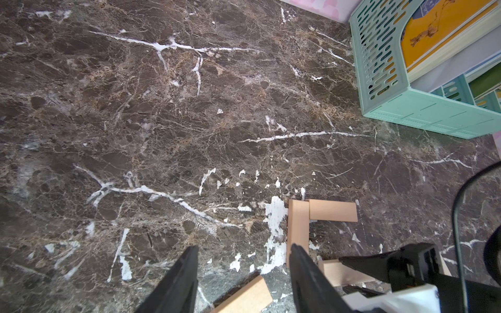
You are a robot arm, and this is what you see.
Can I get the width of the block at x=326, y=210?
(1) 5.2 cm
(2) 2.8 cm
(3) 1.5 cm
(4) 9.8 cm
2
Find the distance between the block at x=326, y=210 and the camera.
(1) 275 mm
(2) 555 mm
1
